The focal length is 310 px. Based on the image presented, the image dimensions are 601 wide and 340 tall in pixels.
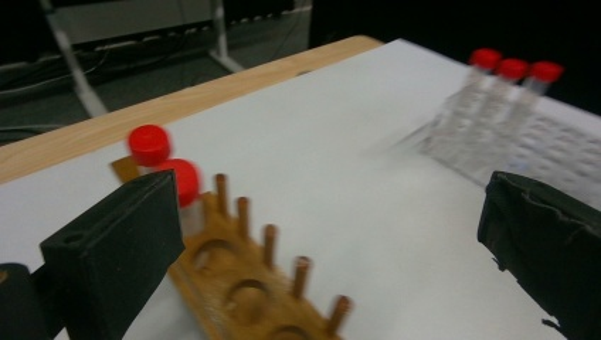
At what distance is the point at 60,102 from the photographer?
145.9cm

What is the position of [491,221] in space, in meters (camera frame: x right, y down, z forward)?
(0.051, 0.014, 0.082)

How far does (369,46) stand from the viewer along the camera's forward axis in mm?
662

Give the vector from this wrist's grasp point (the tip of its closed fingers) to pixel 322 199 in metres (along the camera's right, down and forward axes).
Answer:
(0.013, 0.021, 0.198)

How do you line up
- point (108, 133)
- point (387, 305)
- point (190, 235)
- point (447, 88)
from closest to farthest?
point (190, 235), point (387, 305), point (108, 133), point (447, 88)

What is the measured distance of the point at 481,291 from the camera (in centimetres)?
25.1

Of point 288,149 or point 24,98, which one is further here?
point 24,98

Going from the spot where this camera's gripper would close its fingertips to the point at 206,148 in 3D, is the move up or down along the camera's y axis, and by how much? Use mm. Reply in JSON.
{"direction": "up", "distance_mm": 33}

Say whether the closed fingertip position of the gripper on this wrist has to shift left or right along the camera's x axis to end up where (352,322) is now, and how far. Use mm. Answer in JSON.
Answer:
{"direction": "right", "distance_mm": 28}

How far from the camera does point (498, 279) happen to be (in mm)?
259

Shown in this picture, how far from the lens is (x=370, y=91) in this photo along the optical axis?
0.481 m

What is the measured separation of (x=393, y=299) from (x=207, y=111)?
0.314 m

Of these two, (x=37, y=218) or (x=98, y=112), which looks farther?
(x=98, y=112)

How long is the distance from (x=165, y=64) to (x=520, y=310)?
1966 millimetres

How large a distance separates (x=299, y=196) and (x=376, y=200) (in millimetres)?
79

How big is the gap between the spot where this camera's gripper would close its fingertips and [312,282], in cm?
15.6

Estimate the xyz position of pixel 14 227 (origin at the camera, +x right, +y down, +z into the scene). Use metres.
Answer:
(-0.243, 0.048, 0.260)

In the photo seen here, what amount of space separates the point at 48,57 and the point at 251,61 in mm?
1123

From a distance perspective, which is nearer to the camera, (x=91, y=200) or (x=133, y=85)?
(x=91, y=200)

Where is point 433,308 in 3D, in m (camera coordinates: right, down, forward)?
(0.103, 0.107, 0.238)

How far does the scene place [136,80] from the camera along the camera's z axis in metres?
1.648

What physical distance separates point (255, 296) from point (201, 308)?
27 millimetres

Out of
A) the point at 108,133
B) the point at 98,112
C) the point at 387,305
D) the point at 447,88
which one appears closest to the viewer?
the point at 387,305

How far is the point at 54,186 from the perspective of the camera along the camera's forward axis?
0.296m

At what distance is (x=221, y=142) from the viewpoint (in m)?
0.364

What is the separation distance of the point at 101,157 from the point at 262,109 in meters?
0.199

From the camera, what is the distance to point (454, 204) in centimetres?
32.0
